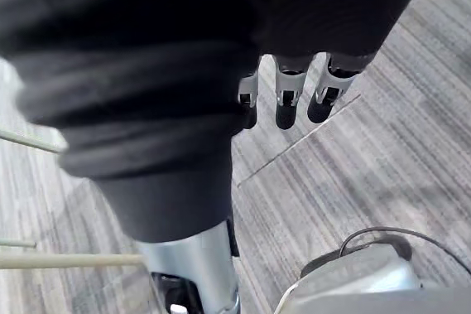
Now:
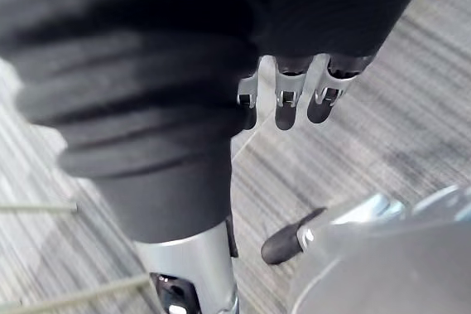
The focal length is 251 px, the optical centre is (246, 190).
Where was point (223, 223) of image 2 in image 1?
on the gripper
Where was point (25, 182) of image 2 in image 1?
hidden
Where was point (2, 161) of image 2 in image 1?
hidden
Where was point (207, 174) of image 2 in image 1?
on the gripper
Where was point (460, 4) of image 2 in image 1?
out of view
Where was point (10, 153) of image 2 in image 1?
hidden
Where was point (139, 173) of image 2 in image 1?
on the gripper
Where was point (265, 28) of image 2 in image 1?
on the gripper
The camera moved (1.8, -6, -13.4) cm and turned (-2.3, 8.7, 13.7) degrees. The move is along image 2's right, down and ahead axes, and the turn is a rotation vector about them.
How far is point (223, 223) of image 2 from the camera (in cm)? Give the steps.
Match in image 1: it moves with the camera, so can't triangulate
Depth: about 7.4 cm
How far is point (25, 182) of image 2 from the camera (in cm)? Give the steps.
Match in image 1: hidden, so can't triangulate
Depth: about 98.3 cm
